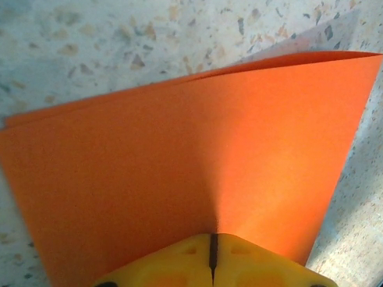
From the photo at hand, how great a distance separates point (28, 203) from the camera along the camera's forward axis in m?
0.054

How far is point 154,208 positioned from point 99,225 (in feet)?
0.041

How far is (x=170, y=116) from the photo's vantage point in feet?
0.204

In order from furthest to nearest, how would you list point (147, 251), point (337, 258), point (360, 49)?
point (337, 258), point (360, 49), point (147, 251)

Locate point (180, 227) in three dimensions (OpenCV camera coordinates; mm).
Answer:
(-3, 22, 80)

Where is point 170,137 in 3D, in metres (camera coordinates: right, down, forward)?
(-0.004, -0.001, 0.065)

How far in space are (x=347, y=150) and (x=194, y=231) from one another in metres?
0.071

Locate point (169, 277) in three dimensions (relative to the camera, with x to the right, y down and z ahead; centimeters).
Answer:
(-0.5, 3.0, 7.0)

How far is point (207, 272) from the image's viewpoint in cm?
6.7

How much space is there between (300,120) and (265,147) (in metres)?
0.014

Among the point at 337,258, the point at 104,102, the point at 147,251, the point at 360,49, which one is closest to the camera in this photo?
the point at 104,102

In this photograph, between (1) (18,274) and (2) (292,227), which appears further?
(2) (292,227)

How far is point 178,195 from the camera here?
0.242 feet

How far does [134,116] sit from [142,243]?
0.111 ft

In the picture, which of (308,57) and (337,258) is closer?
(308,57)

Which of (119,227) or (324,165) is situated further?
(324,165)

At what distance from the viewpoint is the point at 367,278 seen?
318 millimetres

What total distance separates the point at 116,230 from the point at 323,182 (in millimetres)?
84

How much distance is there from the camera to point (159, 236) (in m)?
0.077

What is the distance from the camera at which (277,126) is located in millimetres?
83

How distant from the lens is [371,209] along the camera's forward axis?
0.201 meters

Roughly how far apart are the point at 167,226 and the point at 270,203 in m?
0.040

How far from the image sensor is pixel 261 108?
7.6 centimetres
